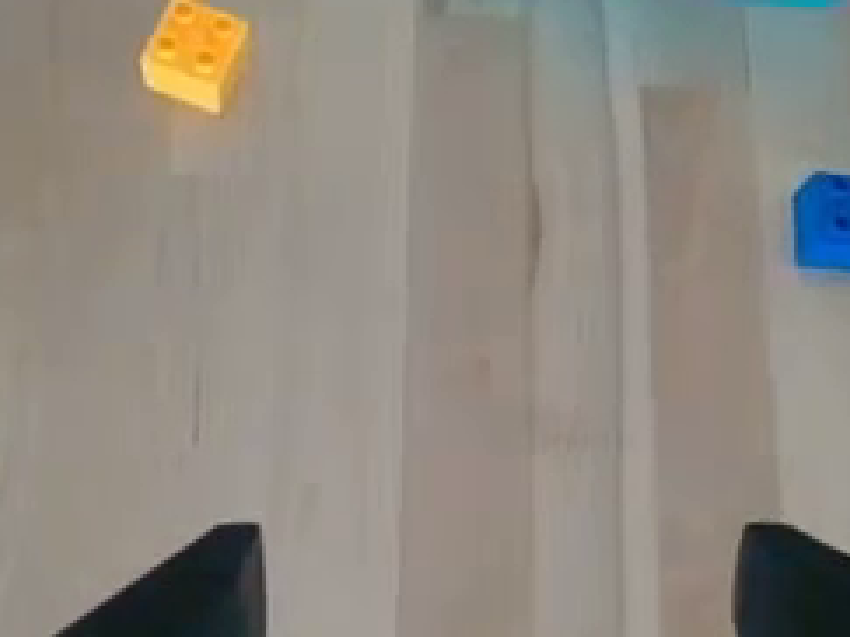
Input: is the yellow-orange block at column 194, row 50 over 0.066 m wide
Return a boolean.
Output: False
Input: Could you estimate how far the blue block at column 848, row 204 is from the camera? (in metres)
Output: 0.439 m.
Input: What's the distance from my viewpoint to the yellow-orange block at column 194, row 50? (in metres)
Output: 0.434 m.
